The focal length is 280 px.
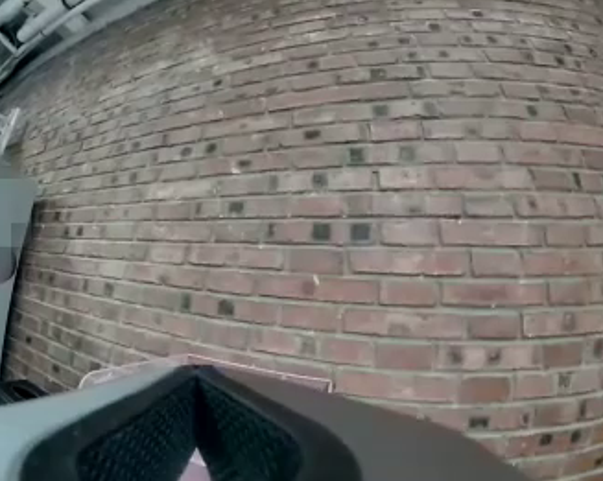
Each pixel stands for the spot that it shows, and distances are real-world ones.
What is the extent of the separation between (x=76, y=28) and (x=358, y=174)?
1976 mm

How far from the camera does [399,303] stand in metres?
0.571

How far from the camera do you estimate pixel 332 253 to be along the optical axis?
607 mm

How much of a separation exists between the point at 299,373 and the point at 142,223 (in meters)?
0.551

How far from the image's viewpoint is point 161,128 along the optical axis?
754 millimetres

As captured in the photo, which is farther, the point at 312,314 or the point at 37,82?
the point at 37,82

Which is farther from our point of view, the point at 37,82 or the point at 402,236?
the point at 37,82

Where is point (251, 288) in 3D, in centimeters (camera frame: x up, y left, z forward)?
(-10.6, 10.5, 60.7)

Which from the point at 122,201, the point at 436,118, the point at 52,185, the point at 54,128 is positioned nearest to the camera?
the point at 436,118

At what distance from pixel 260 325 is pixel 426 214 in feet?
1.359

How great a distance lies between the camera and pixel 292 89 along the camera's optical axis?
71.9 cm

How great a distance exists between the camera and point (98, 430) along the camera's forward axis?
0.051 metres

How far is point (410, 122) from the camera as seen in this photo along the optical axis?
0.657 m

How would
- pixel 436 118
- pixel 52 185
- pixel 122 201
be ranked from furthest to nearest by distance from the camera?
pixel 52 185 → pixel 122 201 → pixel 436 118

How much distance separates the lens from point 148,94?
2.634ft

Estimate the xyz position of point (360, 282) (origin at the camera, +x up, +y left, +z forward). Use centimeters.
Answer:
(-8.4, -11.9, 58.7)

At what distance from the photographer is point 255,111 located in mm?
718

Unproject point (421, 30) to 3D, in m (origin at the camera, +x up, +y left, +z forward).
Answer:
(0.580, -0.389, 0.719)

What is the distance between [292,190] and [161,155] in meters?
0.416

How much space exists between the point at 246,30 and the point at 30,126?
1239 millimetres

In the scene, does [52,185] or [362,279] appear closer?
[362,279]

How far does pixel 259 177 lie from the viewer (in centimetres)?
66.8

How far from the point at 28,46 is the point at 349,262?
2.088 metres
